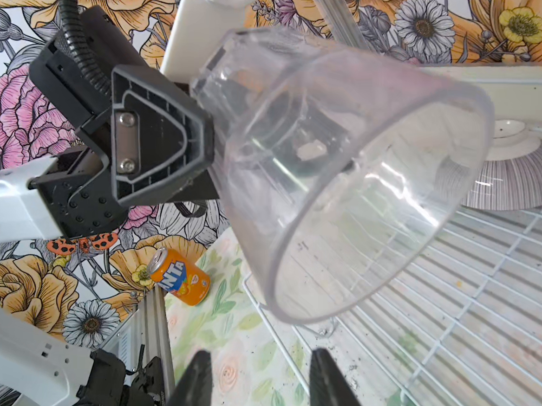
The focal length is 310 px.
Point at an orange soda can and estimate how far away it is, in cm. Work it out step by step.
Pixel: (177, 275)
Endpoints: (152, 258), (206, 295)
Size in the image = √((206 - 152)² + (295 - 258)²) = 65 px
True size ≈ 12.0 cm
Distance = focal length × true size / size in the image = 310 × 12.0 / 65 = 57.2 cm
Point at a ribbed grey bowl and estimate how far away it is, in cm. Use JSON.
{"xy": [524, 182], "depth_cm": 29.0}
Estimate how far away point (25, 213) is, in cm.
25.6
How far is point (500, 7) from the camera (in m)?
0.45
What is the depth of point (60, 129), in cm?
60.7
